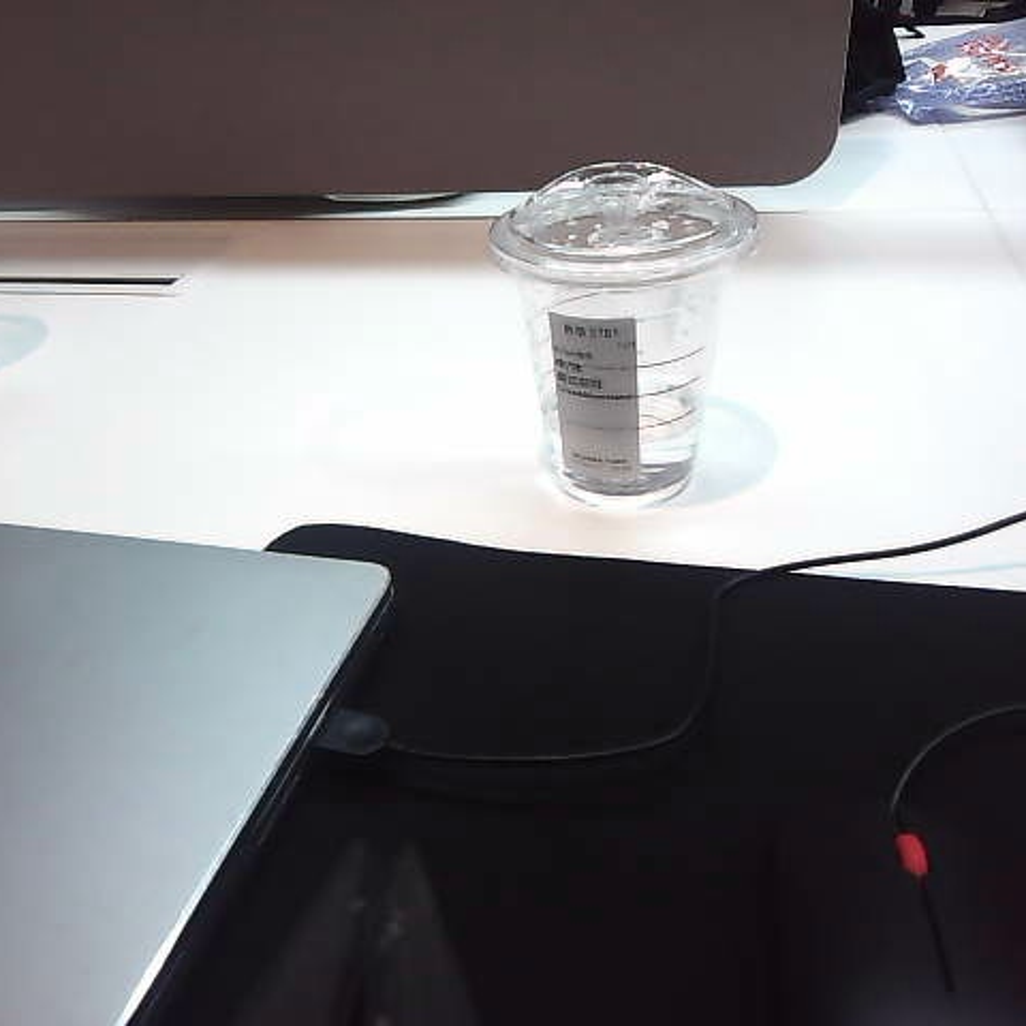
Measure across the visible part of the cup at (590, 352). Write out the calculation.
Real span ≈ 12.6 cm
Opposite edges: (556, 480), (642, 162)
Span in the image = √((642 − 556)² + (480 − 162)²) = 329 px
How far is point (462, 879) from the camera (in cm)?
24.5
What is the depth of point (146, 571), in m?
0.333
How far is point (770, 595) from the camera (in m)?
0.326
